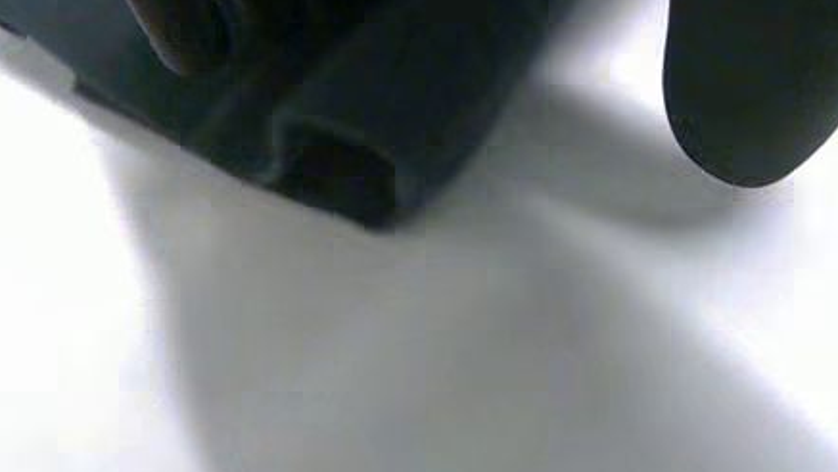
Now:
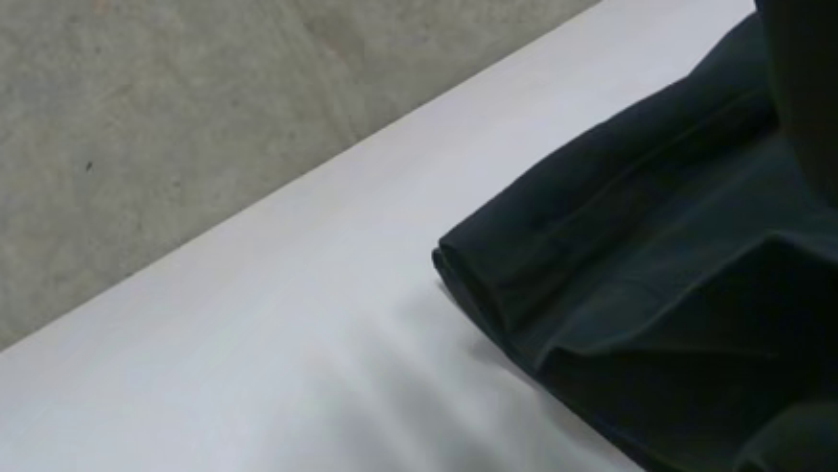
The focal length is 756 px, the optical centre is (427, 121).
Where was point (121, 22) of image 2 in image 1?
out of view
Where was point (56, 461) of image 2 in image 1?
out of view
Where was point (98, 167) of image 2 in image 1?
out of view
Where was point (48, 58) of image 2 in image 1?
out of view
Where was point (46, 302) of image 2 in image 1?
out of view
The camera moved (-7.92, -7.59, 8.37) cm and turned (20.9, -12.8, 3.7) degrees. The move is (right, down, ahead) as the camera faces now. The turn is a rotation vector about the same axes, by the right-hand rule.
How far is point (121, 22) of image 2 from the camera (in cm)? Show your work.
In image 1: out of view, so can't triangulate
Depth ≈ 63.0 cm
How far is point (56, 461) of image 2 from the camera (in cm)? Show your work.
In image 1: out of view, so can't triangulate
Depth ≈ 44.1 cm
